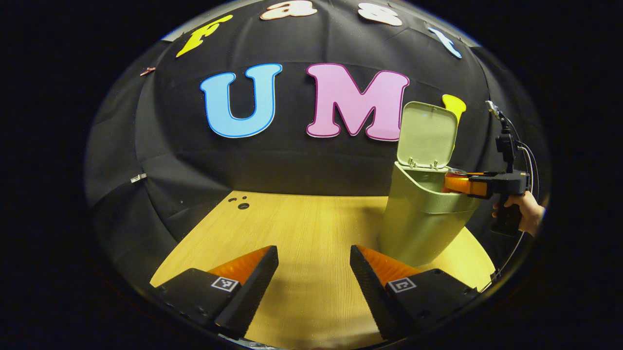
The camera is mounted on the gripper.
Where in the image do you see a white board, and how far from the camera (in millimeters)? I can't tell, because I don't see any white board.
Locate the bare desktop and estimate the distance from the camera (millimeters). column 292, row 228, 510 mm
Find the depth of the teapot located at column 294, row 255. I can't see the teapot here.
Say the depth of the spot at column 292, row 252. Looks like 407 mm.
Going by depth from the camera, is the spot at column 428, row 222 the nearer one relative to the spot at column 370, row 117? yes
